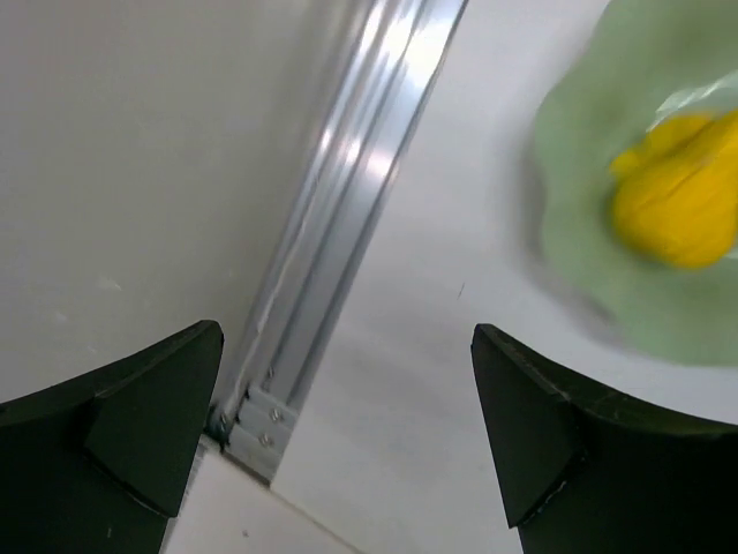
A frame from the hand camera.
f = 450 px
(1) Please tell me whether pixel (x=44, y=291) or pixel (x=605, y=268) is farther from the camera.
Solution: Pixel (x=605, y=268).
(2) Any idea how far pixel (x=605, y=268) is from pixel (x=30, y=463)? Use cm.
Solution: 29 cm.
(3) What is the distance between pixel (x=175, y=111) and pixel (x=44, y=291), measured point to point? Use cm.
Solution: 12 cm.
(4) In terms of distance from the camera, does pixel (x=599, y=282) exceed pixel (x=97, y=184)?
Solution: Yes.
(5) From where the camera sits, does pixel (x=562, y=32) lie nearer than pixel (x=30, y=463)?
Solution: No.
